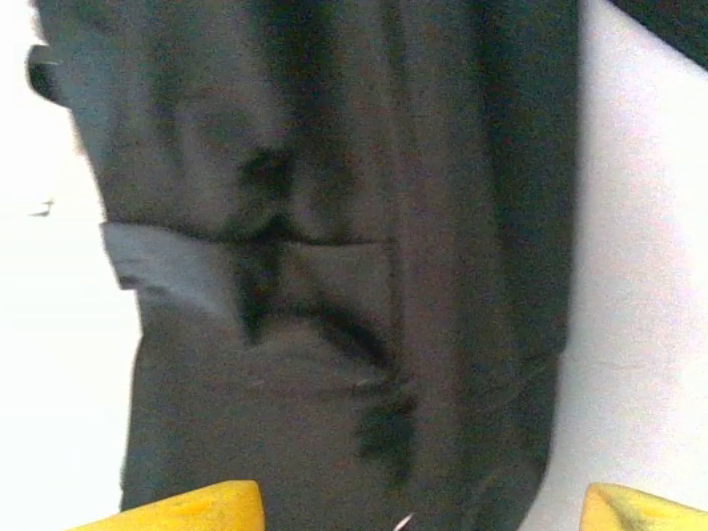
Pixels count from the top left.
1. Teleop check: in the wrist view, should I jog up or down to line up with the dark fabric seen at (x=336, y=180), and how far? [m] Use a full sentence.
The up/down move of the end effector in its own frame that lines it up with the dark fabric seen at (x=336, y=180) is 0.041 m up.
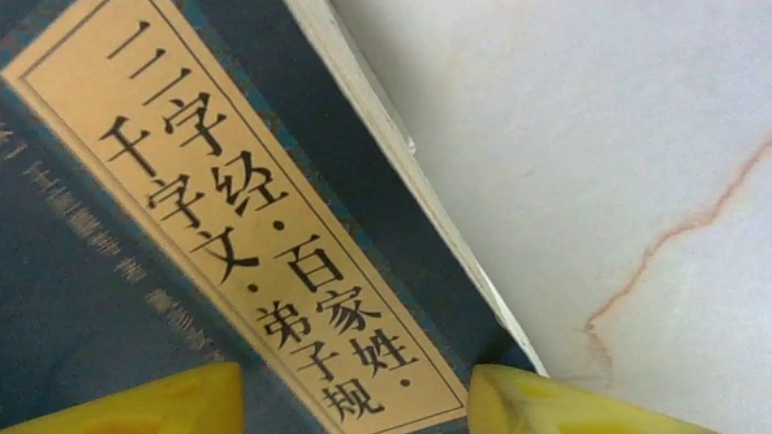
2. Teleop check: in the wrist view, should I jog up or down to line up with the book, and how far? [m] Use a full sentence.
The up/down move of the end effector in its own frame that lines it up with the book is 0.039 m up.
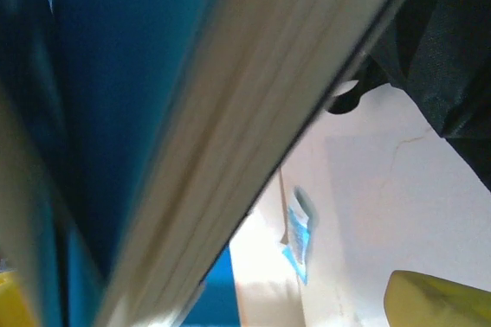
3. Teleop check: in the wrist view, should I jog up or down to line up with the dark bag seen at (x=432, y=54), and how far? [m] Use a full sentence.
The up/down move of the end effector in its own frame that lines it up with the dark bag is 0.045 m up.
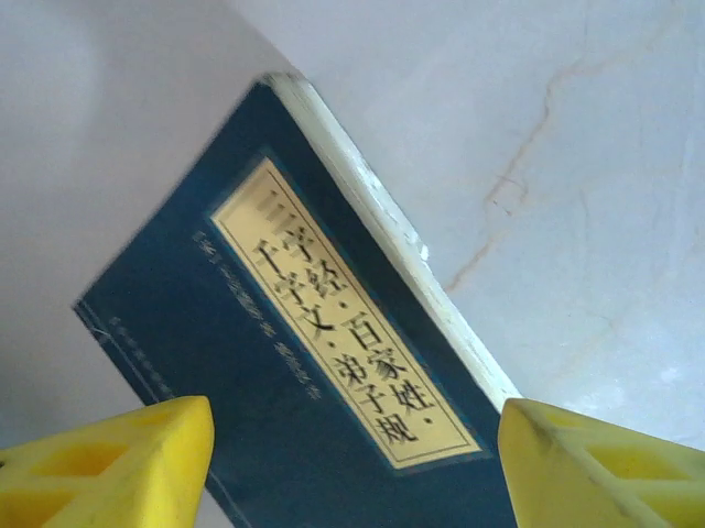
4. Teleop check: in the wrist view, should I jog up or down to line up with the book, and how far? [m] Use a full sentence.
The up/down move of the end effector in its own frame that lines it up with the book is 0.010 m up.
